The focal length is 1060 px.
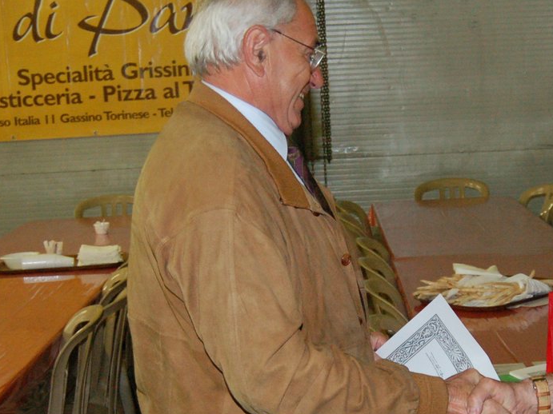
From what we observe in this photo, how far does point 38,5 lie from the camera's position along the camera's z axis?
859 centimetres

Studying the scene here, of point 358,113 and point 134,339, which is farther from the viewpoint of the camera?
point 358,113

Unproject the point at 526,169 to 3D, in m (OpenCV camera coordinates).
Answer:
(2.04, -0.31, 8.51)

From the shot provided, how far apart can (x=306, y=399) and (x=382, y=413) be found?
0.65 ft

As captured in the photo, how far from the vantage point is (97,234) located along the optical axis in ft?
21.0

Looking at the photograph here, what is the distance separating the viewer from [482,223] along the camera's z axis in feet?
21.1

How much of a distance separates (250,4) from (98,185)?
266 inches

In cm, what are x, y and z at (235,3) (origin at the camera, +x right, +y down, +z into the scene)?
(-8, -39, 210)

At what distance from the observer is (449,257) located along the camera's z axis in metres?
5.33

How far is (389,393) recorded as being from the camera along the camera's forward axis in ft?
6.62

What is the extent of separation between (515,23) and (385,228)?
2.80m

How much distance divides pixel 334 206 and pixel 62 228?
501cm

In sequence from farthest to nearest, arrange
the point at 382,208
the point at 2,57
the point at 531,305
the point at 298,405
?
1. the point at 2,57
2. the point at 382,208
3. the point at 531,305
4. the point at 298,405

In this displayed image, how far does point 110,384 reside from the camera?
14.6ft

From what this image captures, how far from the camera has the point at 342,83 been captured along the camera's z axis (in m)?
8.50

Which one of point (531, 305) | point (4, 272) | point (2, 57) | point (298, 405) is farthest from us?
point (2, 57)

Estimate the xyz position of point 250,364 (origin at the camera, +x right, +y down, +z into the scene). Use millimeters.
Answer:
(-45, 277, 1861)

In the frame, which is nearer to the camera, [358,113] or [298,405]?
[298,405]

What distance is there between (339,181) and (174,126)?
6537mm

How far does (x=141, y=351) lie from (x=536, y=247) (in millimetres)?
3701

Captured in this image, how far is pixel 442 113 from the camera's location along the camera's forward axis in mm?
8518

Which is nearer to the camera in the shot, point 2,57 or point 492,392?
point 492,392

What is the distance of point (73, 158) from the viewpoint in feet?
28.6
